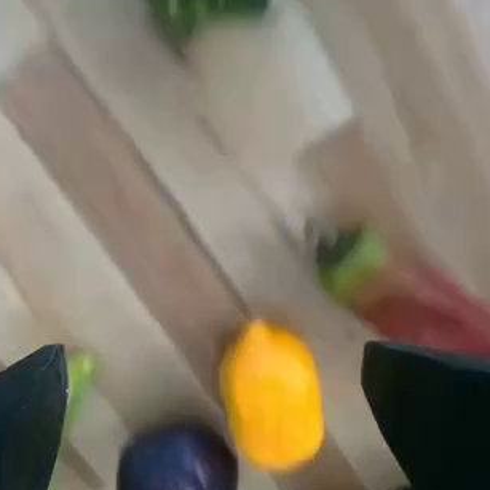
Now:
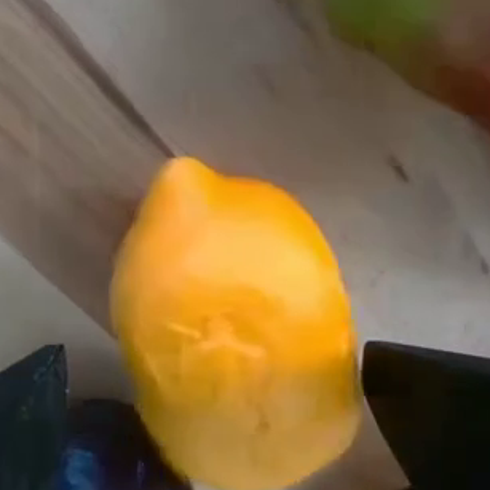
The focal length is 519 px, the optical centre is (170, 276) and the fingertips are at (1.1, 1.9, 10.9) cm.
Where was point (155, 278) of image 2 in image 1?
[243, 373]
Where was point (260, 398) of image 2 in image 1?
[279, 422]
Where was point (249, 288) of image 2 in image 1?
[278, 375]
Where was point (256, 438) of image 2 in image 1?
[275, 440]
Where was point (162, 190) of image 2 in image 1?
[247, 330]
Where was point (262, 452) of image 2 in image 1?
[277, 447]
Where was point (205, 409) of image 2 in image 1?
[258, 426]
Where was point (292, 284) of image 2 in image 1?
[295, 377]
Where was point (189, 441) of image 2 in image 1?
[247, 437]
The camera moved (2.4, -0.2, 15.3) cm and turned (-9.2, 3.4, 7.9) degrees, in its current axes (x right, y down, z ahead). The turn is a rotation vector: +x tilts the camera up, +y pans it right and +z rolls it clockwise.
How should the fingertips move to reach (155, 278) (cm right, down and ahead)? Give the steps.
Match in image 1: (243, 373)
Lens distortion: small
Corrected for the turn = (243, 373) rotated by (9.2, -3.4, -7.9) degrees = (218, 280)
Disparity in x = 218 − 155 = 63 px
Pixels from centre = 218 − 170 = 48 px
Depth = (focal length × move right − pixels from centre × move ahead) / disparity = (519 × 2.4 − 48 × 15.3) / 63 = (1245.6 − 734.4) / 63 = 511.2 / 63 = 8.1 cm
Right of the camera = (x − centre x) × depth / focal length = (155 − 170) × 8.1 / 519 = -0.2 cm
Down from the camera = (y − centre y) × depth / focal length = (278 − 276) × 8.1 / 519 = 0.0 cm
From the fingertips = (right, down, depth) − fingertips = (-0.2, 0.0, 8.1) − (1.1, 1.9, 10.9) = (-1.3, -1.9, -2.8) cm
Would closing now pinch that exact spot? no
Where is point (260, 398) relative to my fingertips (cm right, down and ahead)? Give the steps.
Match in image 1: (279, 422)
Lens distortion: small
Corrected for the turn = (279, 422) rotated by (9.2, -3.4, -7.9) degrees = (257, 321)
Disparity in y = 321 − 398 = -77 px
Pixels from centre = 321 − 276 = 45 px
Depth = (focal length × move down − pixels from centre × move ahead) / disparity = (519 × (-0.2) − 45 × 15.3) / (-77) = (-103.8 − 688.5) / (-77) = -792.3 / (-77) = 10.3 cm
Right of the camera = (x − centre x) × depth / focal length = (260 − 170) × 10.3 / 519 = 1.8 cm
Down from the camera = (y − centre y) × depth / focal length = (398 − 276) × 10.3 / 519 = 2.4 cm
From the fingertips = (right, down, depth) − fingertips = (1.8, 2.4, 10.3) − (1.1, 1.9, 10.9) = (0.7, 0.5, -0.6) cm
Would closing now pinch that exact spot? yes
